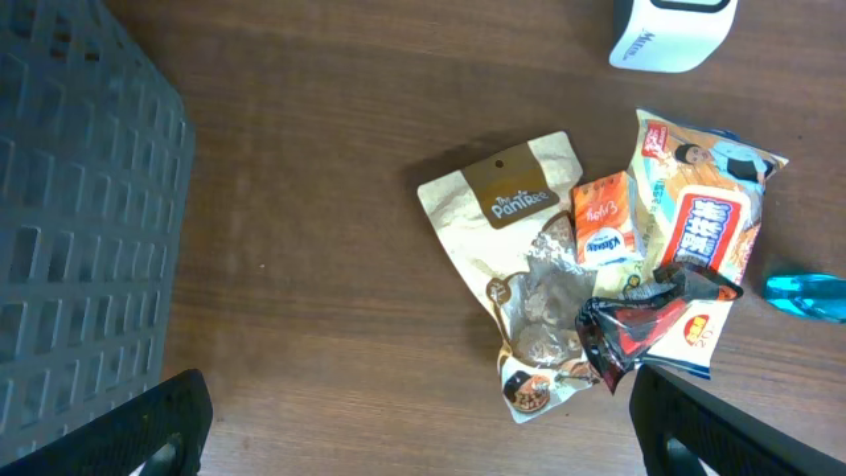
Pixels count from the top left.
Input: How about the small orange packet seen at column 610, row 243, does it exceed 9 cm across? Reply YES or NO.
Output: NO
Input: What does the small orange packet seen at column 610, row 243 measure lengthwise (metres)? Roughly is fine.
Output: 0.07 m
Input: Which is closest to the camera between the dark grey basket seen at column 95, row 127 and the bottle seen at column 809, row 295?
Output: the dark grey basket
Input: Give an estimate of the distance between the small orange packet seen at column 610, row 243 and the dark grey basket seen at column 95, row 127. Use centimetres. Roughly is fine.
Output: 37 cm
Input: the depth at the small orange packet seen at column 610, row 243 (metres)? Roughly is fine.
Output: 0.35 m
